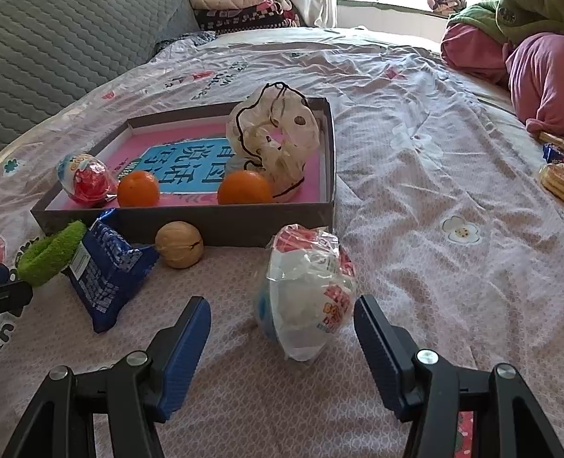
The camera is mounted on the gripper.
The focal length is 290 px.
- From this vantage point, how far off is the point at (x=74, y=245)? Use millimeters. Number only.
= 169
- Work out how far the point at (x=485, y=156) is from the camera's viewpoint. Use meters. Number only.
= 0.272
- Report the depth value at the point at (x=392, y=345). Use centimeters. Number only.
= 8.1
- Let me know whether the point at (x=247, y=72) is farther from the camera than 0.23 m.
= yes
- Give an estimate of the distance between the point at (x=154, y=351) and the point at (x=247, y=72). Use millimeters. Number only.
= 622
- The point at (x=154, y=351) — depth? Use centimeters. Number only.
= 7.8
